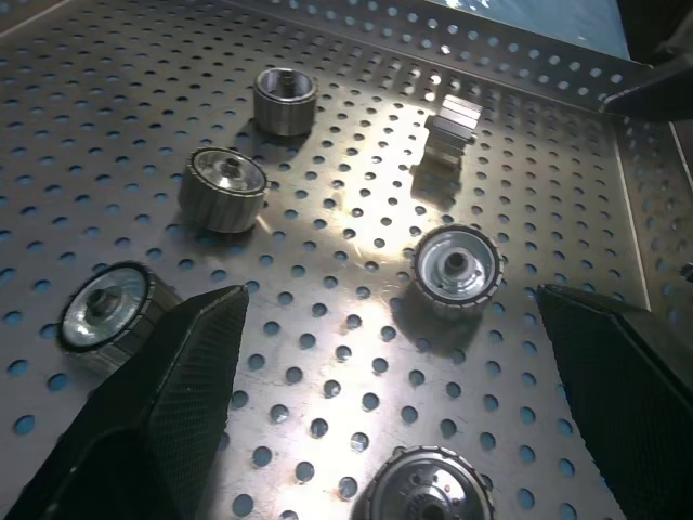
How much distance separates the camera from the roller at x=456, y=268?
171 mm
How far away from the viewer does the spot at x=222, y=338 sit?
86 mm
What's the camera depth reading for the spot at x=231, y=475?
134 mm
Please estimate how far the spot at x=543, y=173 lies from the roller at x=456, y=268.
118 mm
